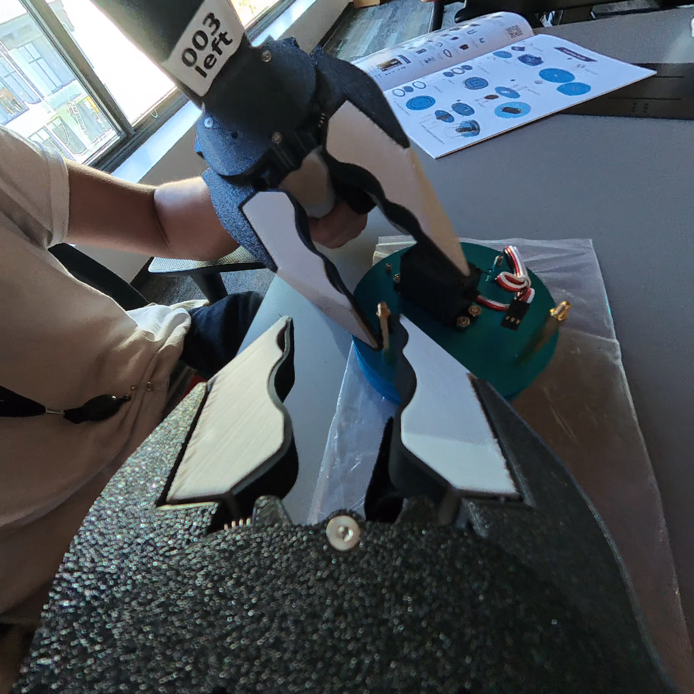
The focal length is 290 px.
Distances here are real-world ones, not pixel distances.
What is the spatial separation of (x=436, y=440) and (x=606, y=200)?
319mm

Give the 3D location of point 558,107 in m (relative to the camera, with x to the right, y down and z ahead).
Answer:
(0.248, -0.281, 0.342)

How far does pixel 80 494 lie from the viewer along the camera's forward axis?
0.285 m

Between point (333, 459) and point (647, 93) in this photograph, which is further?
point (647, 93)

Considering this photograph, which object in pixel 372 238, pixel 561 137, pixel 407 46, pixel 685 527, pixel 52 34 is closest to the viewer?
pixel 685 527

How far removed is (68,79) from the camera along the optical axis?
54.45 inches

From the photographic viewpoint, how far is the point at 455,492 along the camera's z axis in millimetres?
62

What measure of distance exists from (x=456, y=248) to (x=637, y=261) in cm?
19.6

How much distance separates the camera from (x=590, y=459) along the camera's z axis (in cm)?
16.1

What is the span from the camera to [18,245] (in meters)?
0.285

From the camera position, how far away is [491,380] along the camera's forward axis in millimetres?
151

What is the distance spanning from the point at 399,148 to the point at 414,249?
0.048 meters

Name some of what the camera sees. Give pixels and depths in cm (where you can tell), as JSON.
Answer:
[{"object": "clear plastic bag", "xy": [586, 432]}, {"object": "grey counter", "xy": [563, 188], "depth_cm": 27.6}, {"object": "teal disc", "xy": [488, 349], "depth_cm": 15.8}, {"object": "open booklet", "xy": [507, 82], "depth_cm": 39.1}, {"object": "black servo block", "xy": [432, 285], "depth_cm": 15.6}, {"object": "red-and-white lead", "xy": [514, 278], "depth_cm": 15.5}]

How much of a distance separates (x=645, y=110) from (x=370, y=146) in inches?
15.51

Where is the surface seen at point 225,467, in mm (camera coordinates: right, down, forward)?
(-28, 28, 67)

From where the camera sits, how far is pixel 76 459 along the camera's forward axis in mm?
282

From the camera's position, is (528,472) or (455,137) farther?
(455,137)

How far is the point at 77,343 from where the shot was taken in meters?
0.316
